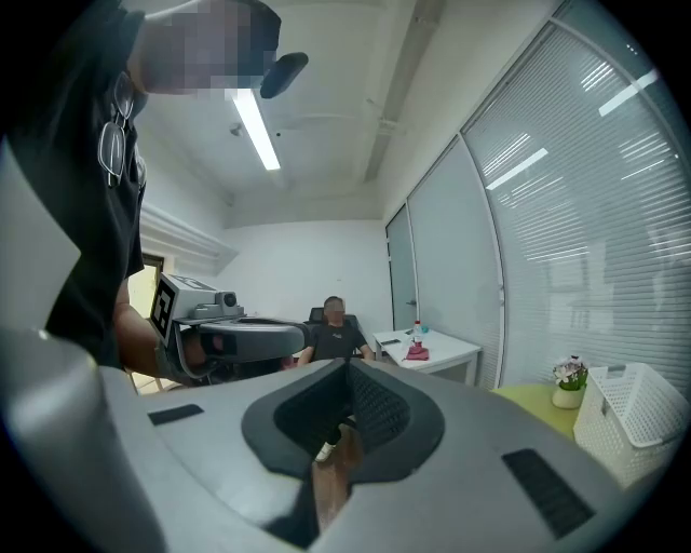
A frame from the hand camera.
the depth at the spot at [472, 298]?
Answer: about 1.00 m
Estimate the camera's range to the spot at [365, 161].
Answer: about 2.33 m
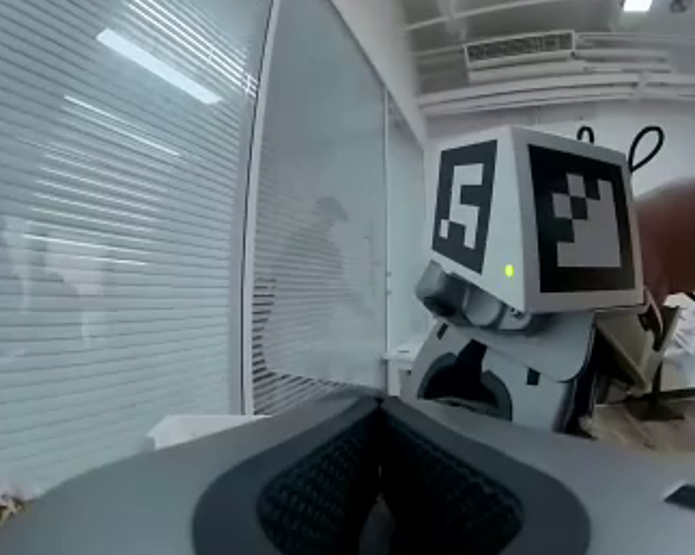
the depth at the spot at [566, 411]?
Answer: about 0.10 m
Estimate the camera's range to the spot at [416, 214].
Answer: about 2.19 m
